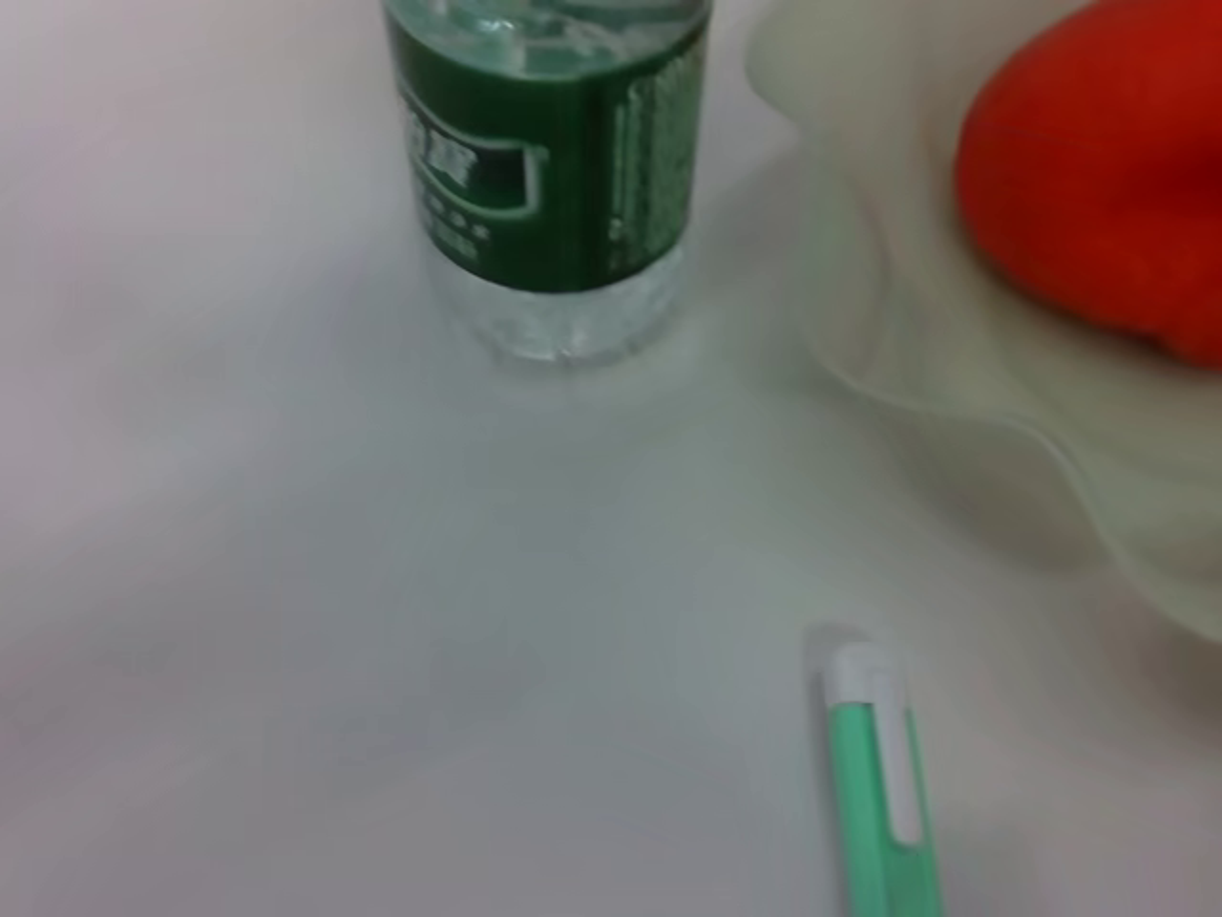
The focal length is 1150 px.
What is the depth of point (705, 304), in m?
0.27
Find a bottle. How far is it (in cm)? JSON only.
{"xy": [554, 174], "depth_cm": 20.8}
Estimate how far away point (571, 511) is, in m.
0.24
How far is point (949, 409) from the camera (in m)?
0.25
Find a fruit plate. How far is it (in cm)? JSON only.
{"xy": [900, 346], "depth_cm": 26.3}
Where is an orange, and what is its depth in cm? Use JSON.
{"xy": [1108, 174], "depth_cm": 23.4}
